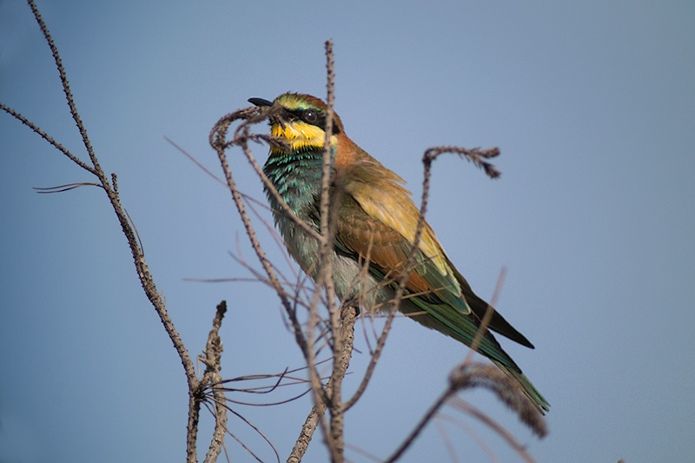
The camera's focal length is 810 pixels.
> From this vantage point, how far off is the bee-eater? In cm, please.
Approximately 46.3 centimeters
> What's the grasp width for the bee-eater? In cm, please.
Approximately 7.5 centimeters
> How long is the bee-eater, measured along its longest visible side? In cm, please.
Approximately 25.0 centimeters
